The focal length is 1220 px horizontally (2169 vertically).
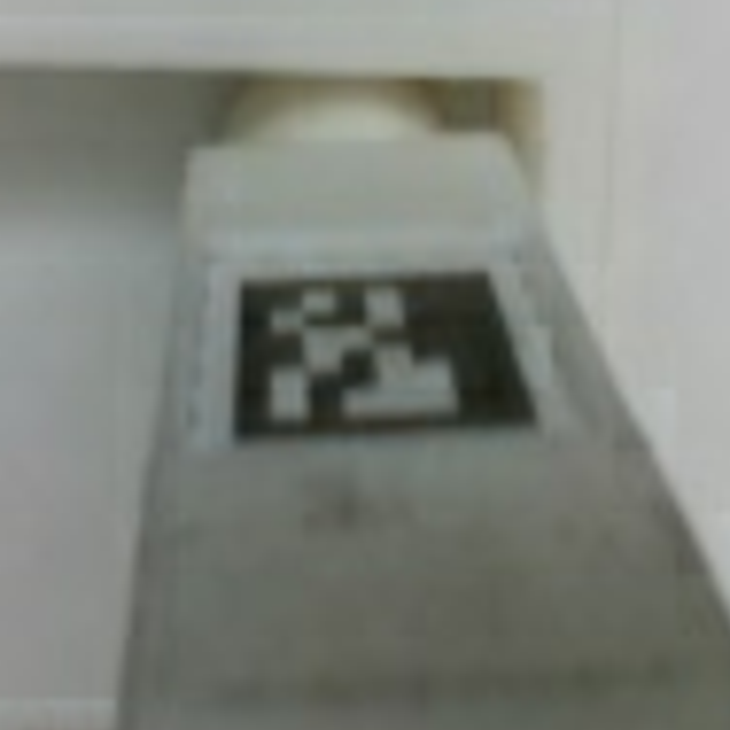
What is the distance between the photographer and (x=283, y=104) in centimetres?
11.7

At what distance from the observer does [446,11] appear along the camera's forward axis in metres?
0.117

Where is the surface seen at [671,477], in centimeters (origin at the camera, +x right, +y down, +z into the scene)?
(3.1, 0.6, 12.8)

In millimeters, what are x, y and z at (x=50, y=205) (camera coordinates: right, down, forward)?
(-37, -11, 144)

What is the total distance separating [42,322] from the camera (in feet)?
0.481

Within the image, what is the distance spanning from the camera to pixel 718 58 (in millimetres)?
120

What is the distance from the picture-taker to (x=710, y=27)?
11.9 centimetres

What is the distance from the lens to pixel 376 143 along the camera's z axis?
0.117m

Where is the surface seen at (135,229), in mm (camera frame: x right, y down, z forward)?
(-27, -9, 145)

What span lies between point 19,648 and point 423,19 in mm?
72

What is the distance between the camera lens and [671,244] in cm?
12.3

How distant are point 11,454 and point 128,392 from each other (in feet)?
0.049

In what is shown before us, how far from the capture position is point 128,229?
0.477 ft

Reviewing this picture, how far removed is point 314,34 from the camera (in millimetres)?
116
